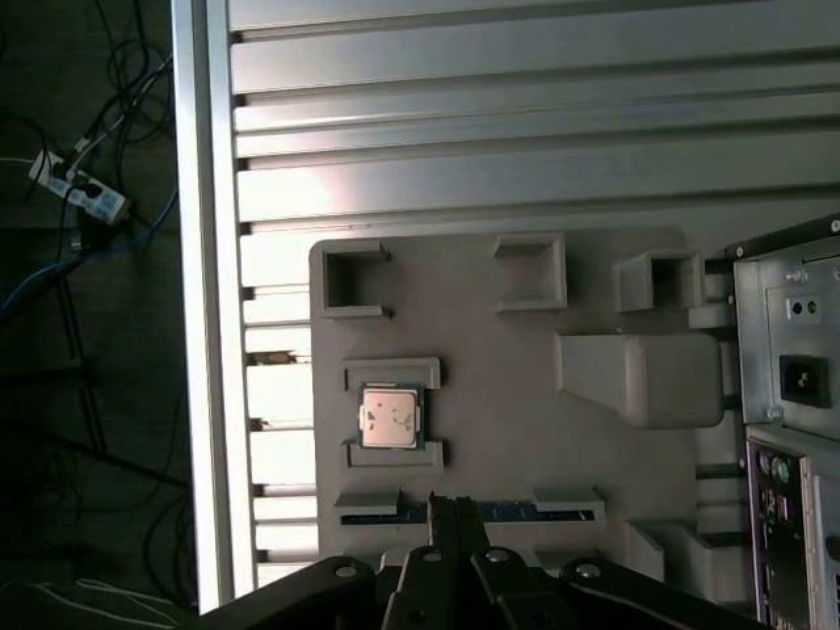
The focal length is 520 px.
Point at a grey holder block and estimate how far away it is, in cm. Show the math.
Pixel: (658, 379)
Edge pixels: (638, 337), (639, 427)
Size in pixels = √((639 - 638)² + (427 - 337)²) = 90 px
Actual size ≈ 2.8 cm
Distance = focal length × actual size / size in pixels = 520 × 2.8 / 90 = 16.2 cm
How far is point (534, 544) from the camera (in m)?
0.298
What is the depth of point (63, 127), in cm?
120.0
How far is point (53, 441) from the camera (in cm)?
97.2
